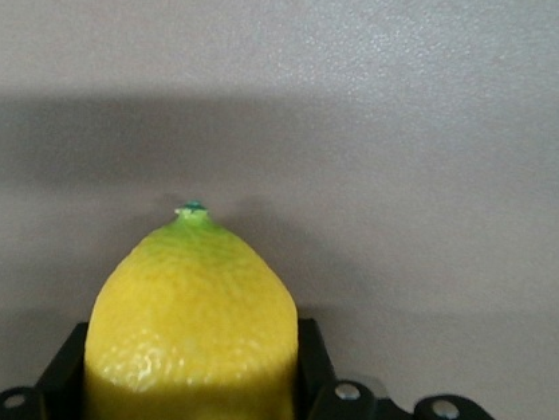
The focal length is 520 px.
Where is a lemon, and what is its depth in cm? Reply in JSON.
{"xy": [191, 344], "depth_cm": 11.0}
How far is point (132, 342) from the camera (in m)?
0.113
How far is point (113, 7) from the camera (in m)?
0.158
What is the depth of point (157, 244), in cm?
13.2
